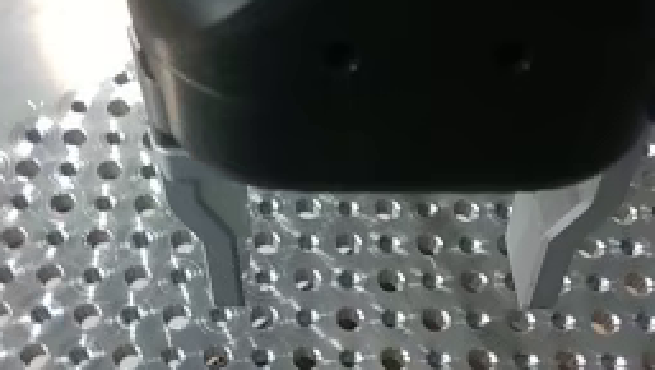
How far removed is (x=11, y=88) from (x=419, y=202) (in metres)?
0.159

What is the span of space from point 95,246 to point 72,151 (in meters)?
0.039

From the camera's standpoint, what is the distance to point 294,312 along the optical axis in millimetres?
253

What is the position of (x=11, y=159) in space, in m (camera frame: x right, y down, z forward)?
(-0.113, -0.009, 0.280)

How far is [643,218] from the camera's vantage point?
10.99 inches

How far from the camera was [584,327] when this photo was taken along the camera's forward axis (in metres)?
0.254

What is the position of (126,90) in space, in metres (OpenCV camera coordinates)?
(-0.077, -0.036, 0.299)

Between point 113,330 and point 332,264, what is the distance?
7.5 cm

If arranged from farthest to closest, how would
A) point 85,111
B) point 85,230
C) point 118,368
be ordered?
point 85,111
point 85,230
point 118,368

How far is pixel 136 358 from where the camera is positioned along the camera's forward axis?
24.3 cm

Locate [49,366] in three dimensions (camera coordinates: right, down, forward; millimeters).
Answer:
(-87, 57, 239)

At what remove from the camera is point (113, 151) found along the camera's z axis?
284mm

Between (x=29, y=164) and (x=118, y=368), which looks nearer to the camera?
(x=118, y=368)

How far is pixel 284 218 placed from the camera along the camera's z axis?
272mm

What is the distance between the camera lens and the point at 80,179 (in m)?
0.276

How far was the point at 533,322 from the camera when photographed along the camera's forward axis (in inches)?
10.00

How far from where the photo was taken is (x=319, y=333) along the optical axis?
0.249 metres

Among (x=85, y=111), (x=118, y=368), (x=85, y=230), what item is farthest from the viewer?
(x=85, y=111)

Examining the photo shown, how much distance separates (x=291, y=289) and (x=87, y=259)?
0.069 meters

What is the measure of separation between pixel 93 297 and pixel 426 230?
0.115 meters

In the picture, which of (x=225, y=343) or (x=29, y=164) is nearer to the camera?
(x=225, y=343)

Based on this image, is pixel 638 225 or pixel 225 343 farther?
pixel 638 225

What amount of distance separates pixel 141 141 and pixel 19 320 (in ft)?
0.255
